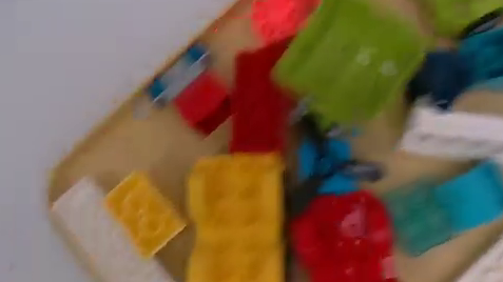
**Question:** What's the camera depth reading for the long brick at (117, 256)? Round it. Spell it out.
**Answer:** twenty-seven centimetres

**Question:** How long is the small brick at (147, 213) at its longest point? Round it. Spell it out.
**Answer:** five centimetres

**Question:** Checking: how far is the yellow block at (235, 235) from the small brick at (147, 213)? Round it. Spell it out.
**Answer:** six centimetres

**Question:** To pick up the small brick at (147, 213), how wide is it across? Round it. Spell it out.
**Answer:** three centimetres

